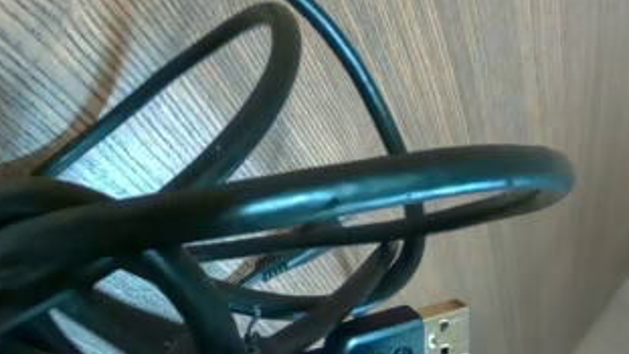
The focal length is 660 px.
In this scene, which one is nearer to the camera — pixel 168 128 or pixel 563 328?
pixel 168 128

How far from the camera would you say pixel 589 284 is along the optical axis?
2.712 feet

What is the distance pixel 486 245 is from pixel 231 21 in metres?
0.351

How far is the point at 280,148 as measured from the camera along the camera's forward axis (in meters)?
0.271

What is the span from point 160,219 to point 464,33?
284mm

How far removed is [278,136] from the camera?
26.6 centimetres

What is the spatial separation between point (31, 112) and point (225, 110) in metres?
0.076

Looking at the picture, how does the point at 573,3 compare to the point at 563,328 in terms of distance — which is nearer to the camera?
the point at 573,3

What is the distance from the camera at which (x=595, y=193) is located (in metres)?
0.649

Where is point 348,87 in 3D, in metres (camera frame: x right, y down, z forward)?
(0.014, -0.038, 0.285)

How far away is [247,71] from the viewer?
0.235m

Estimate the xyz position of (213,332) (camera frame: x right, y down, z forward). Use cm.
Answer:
(-1.3, 1.9, 8.1)

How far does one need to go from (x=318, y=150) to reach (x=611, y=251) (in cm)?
64.7

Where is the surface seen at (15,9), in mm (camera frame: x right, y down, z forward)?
(-78, -44, 160)

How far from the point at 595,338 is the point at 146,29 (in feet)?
3.142

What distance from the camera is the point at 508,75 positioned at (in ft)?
1.290

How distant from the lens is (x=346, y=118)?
0.294 meters

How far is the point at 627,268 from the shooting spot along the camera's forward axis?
3.135 feet

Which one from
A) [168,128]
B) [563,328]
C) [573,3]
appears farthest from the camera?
[563,328]

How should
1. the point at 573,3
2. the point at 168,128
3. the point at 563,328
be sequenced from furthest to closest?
the point at 563,328 > the point at 573,3 > the point at 168,128

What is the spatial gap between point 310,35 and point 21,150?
0.386ft

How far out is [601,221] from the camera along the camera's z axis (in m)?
0.718
